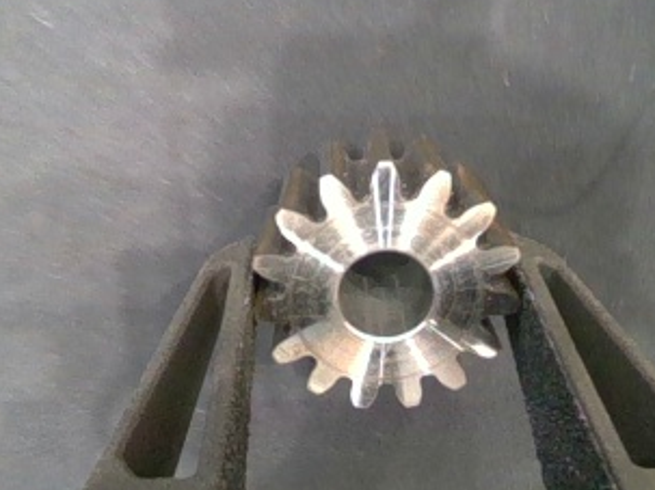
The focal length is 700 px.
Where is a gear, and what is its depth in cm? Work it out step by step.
Pixel: (383, 277)
Edge pixels: (256, 256), (482, 306)
Span in pixels = sqrt((482 - 256)^2 + (306 - 256)^2) = 231 px
Actual span ≈ 3.5 cm
Distance = focal length * actual span / span in pixels = 700 * 3.5 / 231 = 10.6 cm
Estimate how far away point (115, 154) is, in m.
0.14
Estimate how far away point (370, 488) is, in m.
0.17
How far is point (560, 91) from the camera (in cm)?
12.7
